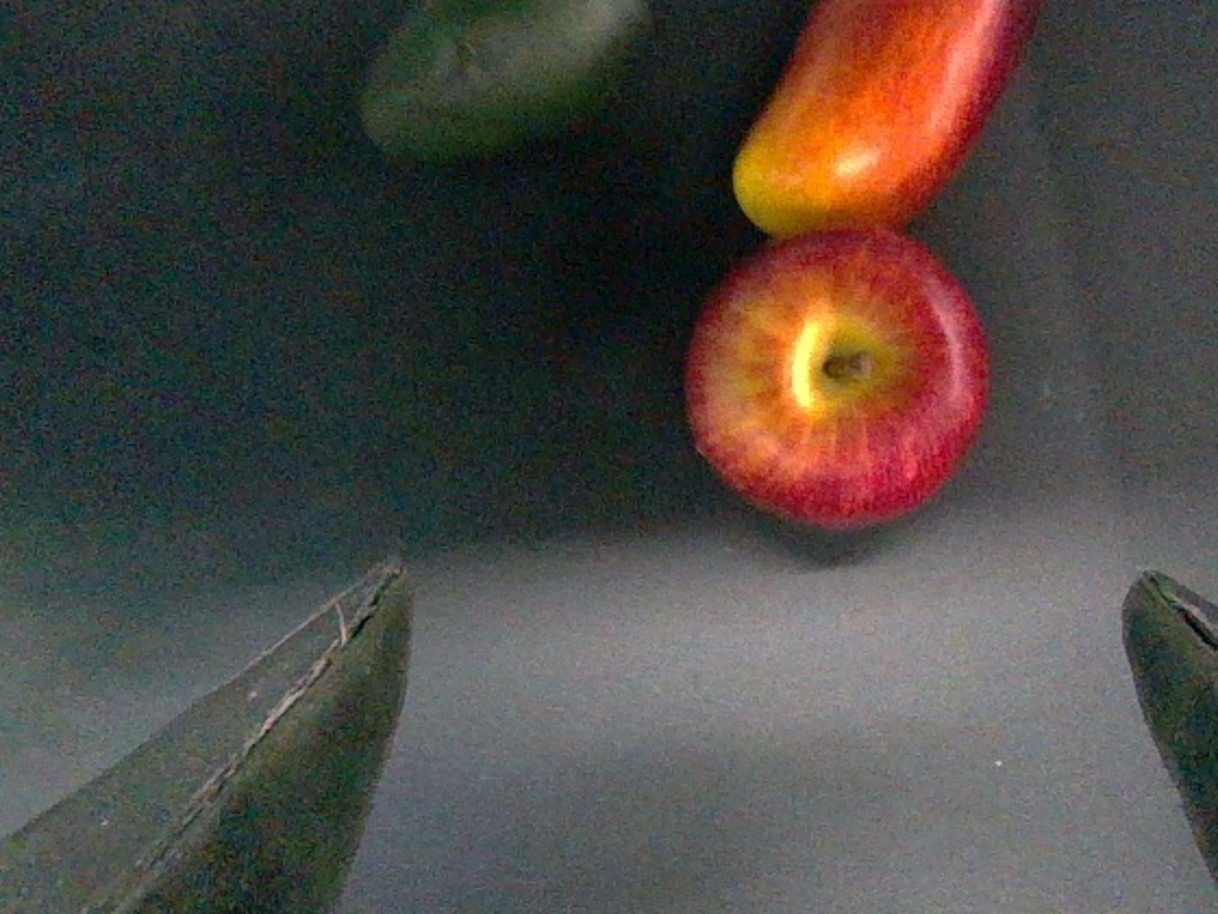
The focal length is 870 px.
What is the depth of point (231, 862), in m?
0.067
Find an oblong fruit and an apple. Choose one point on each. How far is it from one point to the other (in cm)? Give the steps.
Oblong fruit: pixel (892, 77), depth ≈ 23.8 cm
Apple: pixel (838, 377), depth ≈ 20.7 cm
Offset across the image ≈ 8.6 cm
Depth offset = 23.8 - 20.7 = 3.1 cm
Distance = √(offset across the image² + depth offset²) = √(8.6² + 3.1²) = 9.1 cm
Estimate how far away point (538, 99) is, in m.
0.260
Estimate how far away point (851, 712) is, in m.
0.250
